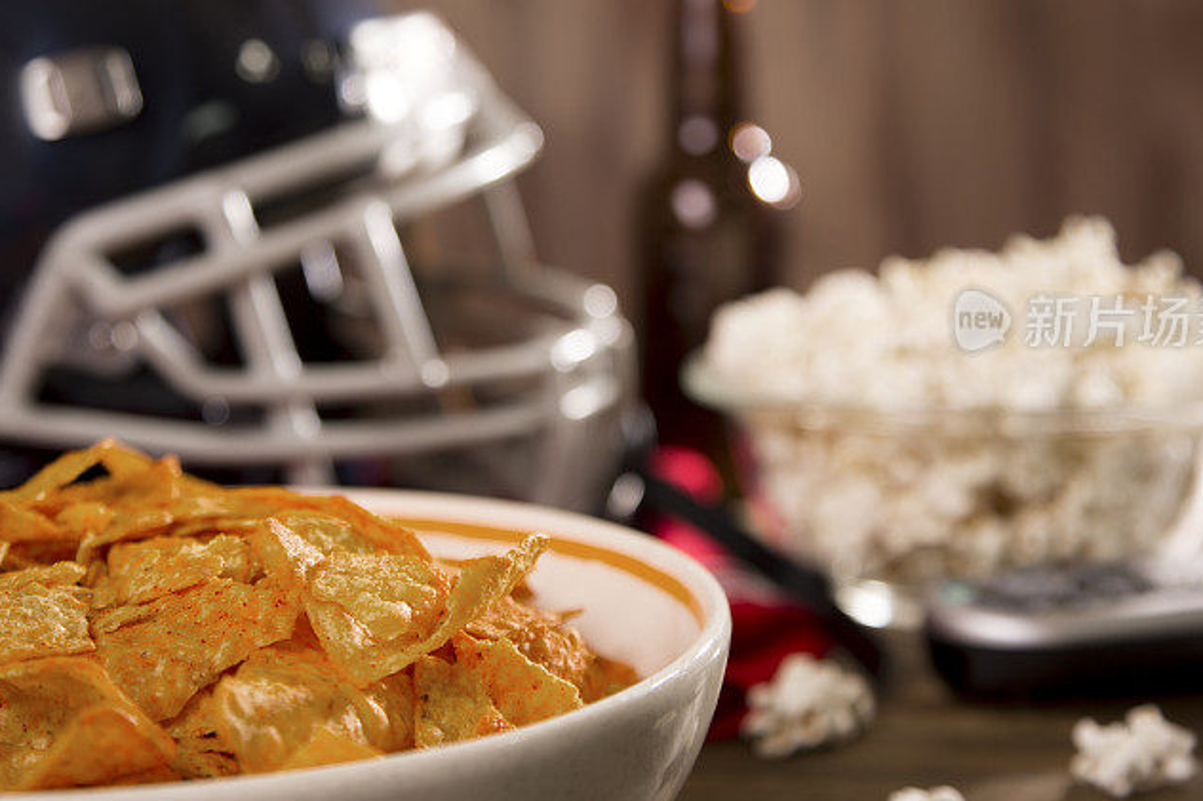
<question>Which object has the greater depth, the seasoned potato chip located at [193, 642] or the glass bowl of popcorn located at [992, 413]?</question>
<answer>glass bowl of popcorn</answer>
<question>Can you measure the glass bowl of popcorn located at [992, 413] to the seasoned potato chip located at [193, 642] in inches? Number only.</question>
<answer>13.7</answer>
